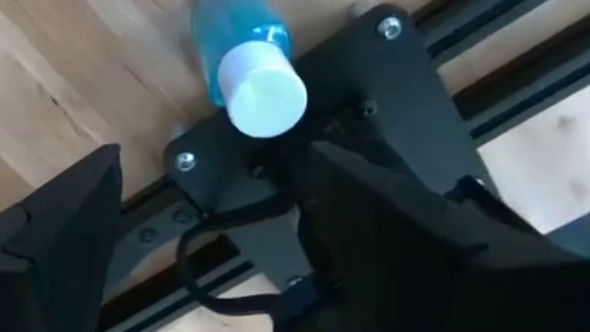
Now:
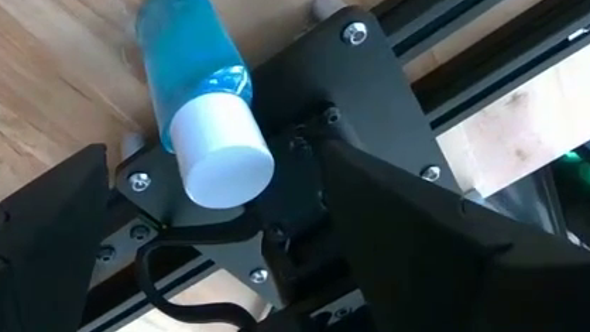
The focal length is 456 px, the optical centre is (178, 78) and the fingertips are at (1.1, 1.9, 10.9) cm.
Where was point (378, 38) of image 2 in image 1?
[412, 34]
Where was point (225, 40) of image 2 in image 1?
[268, 12]
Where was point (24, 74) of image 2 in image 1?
[92, 58]
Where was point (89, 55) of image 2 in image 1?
[148, 44]
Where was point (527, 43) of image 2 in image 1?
[564, 55]
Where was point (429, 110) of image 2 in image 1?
[468, 118]
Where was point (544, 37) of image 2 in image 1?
[582, 50]
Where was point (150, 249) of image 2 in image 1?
[190, 240]
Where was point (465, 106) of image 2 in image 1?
[504, 118]
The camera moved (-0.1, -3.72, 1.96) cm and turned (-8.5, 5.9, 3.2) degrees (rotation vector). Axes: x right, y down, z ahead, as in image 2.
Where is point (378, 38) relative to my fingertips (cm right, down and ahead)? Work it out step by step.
In image 1: (412, 34)
Lens distortion: small
Without the rotation = (412, 34) rotated by (8.5, -5.9, -3.2) degrees = (356, -44)
Parallax in y = -44 − 38 = -82 px
Pixels from centre = -44 − 78 = -122 px
Depth = (focal length × move down − pixels from centre × move ahead) / parallax = (456 × (-3.72) − (-122) × 1.96) / (-82) = (-1696.32 − (-239.12)) / (-82) = -1457.2 / (-82) = 17.8 cm
Right of the camera = (x − centre x) × depth / focal length = (378 − 178) × 17.8 / 456 = 7.8 cm
Down from the camera = (y − centre y) × depth / focal length = (38 − 78) × 17.8 / 456 = -1.6 cm
Offset = (right, down, depth) − fingertips = (7.8, -1.6, 17.8) − (1.1, 1.9, 10.9) = (6.7, -3.5, 6.9) cm
Would closing now pinch that exact spot? no
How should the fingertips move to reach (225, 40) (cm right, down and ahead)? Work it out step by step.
In image 1: (268, 12)
Lens distortion: small
Without the rotation = (268, 12) rotated by (8.5, -5.9, -3.2) degrees = (216, -61)
Parallax in y = -61 − 40 = -101 px
Pixels from centre = -61 − 78 = -139 px
Depth = (focal length × move down − pixels from centre × move ahead) / parallax = (456 × (-3.72) − (-139) × 1.96) / (-101) = (-1696.32 − (-272.44)) / (-101) = -1423.88 / (-101) = 14.1 cm
Right of the camera = (x − centre x) × depth / focal length = (225 − 178) × 14.1 / 456 = 1.5 cm
Down from the camera = (y − centre y) × depth / focal length = (40 − 78) × 14.1 / 456 = -1.2 cm
Offset = (right, down, depth) − fingertips = (1.5, -1.2, 14.1) − (1.1, 1.9, 10.9) = (0.4, -3.1, 3.2) cm
Would closing now pinch that exact spot? no
